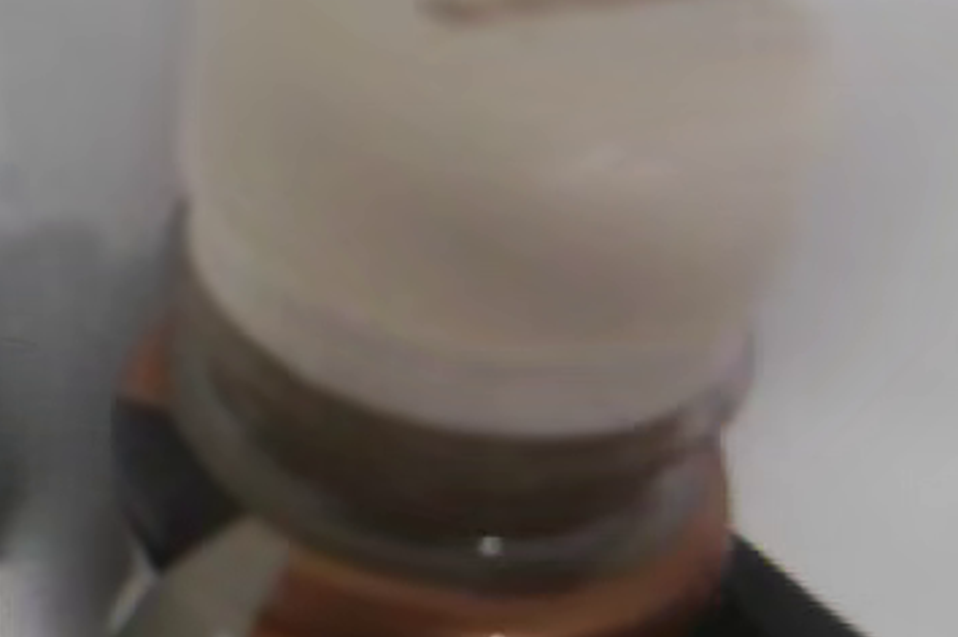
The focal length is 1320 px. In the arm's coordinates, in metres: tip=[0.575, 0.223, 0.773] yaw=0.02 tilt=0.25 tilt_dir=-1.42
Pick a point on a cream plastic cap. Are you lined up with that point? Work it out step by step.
Cream plastic cap: at (495, 157)
Going straight down, the gripper lands at: (307, 509)
Gap right in the picture ≈ 0.012 m
Gap up in the picture ≈ 0.050 m
Picture right, in the arm's axes = (cos(yaw), sin(yaw)) = (cos(0.02), sin(0.02)) = (1.000, 0.020)
Picture up, in the arm's axes = (-sin(yaw), cos(yaw)) = (-0.020, 1.000)
Move = gap right × picture right + gap up × picture up = 0.012 × (1.000, 0.020) + 0.050 × (-0.020, 1.000) = (0.011, 0.050) m
New position = tip + move = (0.575, 0.223) + (0.011, 0.050) = (0.586, 0.273) m
Length of the move = √(0.011² + 0.050²) = 0.051 m
Lined up (within 0.02 m)? 0.051 ≥ 0.02, so no
